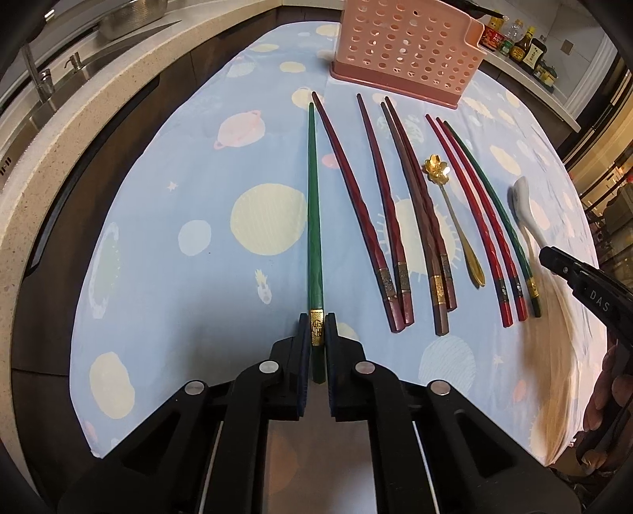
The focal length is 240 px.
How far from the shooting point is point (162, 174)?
0.162 meters

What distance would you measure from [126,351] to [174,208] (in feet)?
0.343

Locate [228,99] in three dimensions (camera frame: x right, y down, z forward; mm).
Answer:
(-92, -164, 203)

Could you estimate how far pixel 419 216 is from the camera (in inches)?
6.61

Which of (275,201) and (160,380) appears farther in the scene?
(275,201)

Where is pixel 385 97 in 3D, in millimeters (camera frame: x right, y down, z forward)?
(79, -183, 230)

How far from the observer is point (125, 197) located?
0.495 ft

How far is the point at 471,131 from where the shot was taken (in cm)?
23.9

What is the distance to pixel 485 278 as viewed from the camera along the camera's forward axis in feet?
0.516

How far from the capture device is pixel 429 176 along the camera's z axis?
18.9 cm

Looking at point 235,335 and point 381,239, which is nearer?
point 235,335

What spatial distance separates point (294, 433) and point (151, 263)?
13.6 centimetres

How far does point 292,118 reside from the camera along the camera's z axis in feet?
0.645

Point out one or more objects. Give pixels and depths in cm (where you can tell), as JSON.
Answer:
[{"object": "green chopstick", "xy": [314, 218], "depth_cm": 15.7}, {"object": "sink", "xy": [47, 91]}]

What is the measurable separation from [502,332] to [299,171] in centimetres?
20.1

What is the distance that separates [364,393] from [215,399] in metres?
0.048

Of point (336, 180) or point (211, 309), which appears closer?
point (211, 309)

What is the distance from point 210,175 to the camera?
6.46 inches
